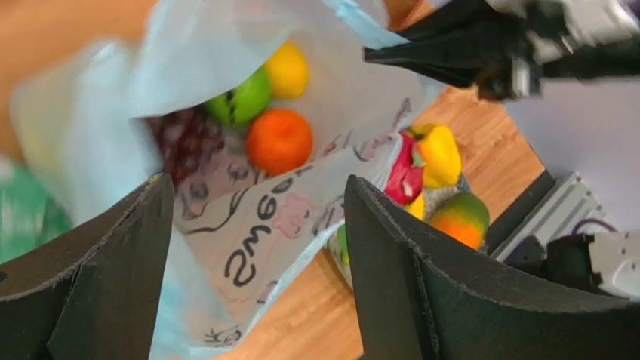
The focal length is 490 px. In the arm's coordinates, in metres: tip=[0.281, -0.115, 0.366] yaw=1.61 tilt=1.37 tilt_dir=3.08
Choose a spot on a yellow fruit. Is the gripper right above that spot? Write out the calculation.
Yellow fruit: at (289, 85)
Spot straight below the gripper: (85, 313)
Offset right in the picture ≈ 0.149 m
Offset up in the picture ≈ 0.216 m
Picture right, in the arm's axes = (cos(yaw), sin(yaw)) = (cos(1.61), sin(1.61)) = (-0.039, 0.999)
Picture up, in the arm's axes = (-sin(yaw), cos(yaw)) = (-0.999, -0.039)
Move = offset right · picture right + offset up · picture up = 0.149 · (-0.039, 0.999) + 0.216 · (-0.999, -0.039) = (-0.222, 0.140) m
Target = tip + move = (0.281, -0.115) + (-0.222, 0.140) = (0.059, 0.025) m
Distance to move = √((-0.222)² + 0.140²) = 0.262 m
Lined up (within 0.02 m)? 0.262 ≥ 0.02, so no
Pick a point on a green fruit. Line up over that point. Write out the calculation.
Green fruit: at (242, 102)
Spot straight below the gripper: (85, 313)
Offset right in the picture ≈ 0.112 m
Offset up in the picture ≈ 0.206 m
Picture right, in the arm's axes = (cos(yaw), sin(yaw)) = (cos(1.61), sin(1.61)) = (-0.039, 0.999)
Picture up, in the arm's axes = (-sin(yaw), cos(yaw)) = (-0.999, -0.039)
Move = offset right · picture right + offset up · picture up = 0.112 · (-0.039, 0.999) + 0.206 · (-0.999, -0.039) = (-0.210, 0.104) m
Target = tip + move = (0.281, -0.115) + (-0.210, 0.104) = (0.071, -0.011) m
Distance to move = √((-0.210)² + 0.104²) = 0.234 m
Lined up before the move (within 0.02 m)? 0.234 ≥ 0.02, so no
